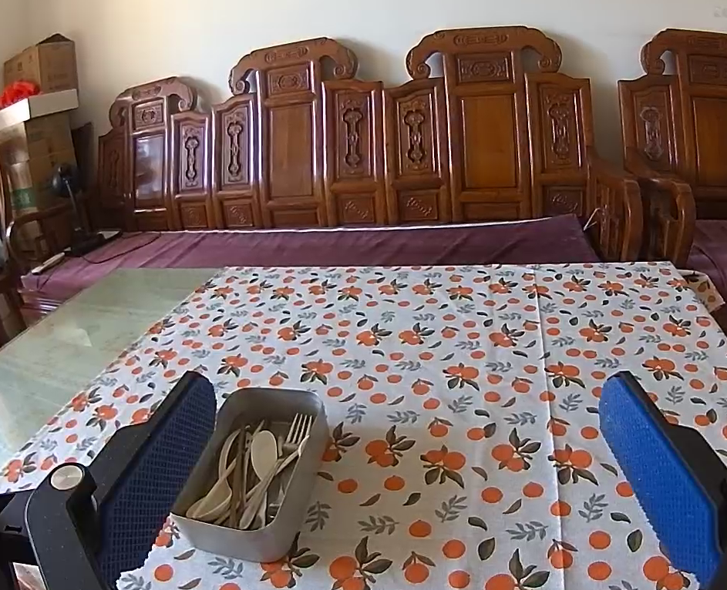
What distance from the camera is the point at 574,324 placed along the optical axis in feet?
2.27

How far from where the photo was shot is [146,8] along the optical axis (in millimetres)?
1664

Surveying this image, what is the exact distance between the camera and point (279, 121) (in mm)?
1655

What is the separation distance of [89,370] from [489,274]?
766 mm

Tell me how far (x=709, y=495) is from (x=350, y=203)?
1.62 metres

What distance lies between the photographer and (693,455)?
0.239 feet

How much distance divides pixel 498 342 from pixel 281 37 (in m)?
1.46

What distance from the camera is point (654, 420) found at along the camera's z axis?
0.09 meters

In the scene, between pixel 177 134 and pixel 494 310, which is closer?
pixel 494 310

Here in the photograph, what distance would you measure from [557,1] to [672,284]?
1.09 meters

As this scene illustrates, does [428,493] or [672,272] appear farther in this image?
[672,272]

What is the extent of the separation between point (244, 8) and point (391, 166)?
88.5 cm

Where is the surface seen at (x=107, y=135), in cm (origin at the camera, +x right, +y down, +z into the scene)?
(-123.4, -71.7, 192.8)

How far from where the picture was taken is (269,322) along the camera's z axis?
0.84 meters

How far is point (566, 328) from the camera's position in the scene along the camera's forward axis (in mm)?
685

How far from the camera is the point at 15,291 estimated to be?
1628 mm

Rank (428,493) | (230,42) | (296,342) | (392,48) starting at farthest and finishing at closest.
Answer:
(230,42) → (392,48) → (296,342) → (428,493)

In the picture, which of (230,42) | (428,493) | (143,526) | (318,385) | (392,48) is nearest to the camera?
(143,526)

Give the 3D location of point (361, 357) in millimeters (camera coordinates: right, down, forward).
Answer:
(-3, 92, 702)

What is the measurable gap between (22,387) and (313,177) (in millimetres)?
1224

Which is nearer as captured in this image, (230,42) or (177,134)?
(230,42)

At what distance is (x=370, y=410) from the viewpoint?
589 mm

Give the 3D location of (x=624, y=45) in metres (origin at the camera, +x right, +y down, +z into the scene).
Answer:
(0.868, -0.827, 1.251)
